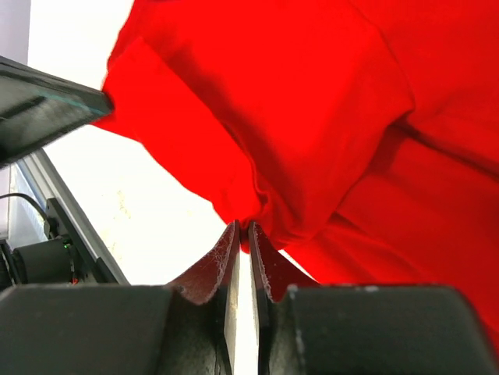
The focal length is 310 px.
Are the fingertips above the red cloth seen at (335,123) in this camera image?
No

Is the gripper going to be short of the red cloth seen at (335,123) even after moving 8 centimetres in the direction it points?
No

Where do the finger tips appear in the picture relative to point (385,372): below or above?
Above

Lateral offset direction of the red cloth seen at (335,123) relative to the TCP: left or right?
Right

